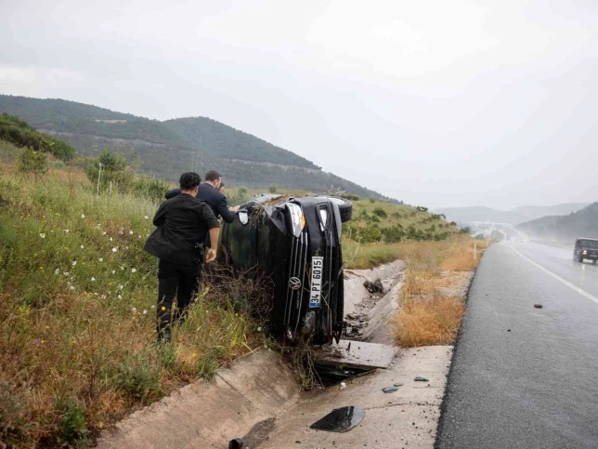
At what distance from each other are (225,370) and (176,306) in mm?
909

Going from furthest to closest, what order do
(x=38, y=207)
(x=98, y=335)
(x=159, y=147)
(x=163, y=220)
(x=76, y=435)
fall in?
(x=159, y=147), (x=38, y=207), (x=163, y=220), (x=98, y=335), (x=76, y=435)

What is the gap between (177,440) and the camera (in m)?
4.02

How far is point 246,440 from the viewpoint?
459 centimetres

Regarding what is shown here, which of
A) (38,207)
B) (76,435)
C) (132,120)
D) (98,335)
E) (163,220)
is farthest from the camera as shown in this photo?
(132,120)

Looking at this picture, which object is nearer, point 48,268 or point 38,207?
point 48,268

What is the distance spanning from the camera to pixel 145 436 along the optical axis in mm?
3818

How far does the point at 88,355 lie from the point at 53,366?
259 millimetres

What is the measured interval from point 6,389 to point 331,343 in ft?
13.4

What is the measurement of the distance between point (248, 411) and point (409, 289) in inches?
229

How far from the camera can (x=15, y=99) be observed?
2858 inches

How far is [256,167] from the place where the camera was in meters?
59.7

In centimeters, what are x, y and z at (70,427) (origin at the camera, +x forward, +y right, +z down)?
(341, -141, 125)

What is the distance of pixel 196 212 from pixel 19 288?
1.78m

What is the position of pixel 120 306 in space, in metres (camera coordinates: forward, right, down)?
(5.75, -1.87, 0.85)

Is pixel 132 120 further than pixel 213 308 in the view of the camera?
Yes

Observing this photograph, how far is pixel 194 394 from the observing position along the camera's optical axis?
15.0ft

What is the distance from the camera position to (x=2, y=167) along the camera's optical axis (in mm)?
8959

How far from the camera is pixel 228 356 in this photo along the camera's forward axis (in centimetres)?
550

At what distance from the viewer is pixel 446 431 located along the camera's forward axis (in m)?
4.05

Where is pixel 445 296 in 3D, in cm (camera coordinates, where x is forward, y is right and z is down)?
(1030, 277, 135)

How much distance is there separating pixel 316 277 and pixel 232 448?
2242 mm
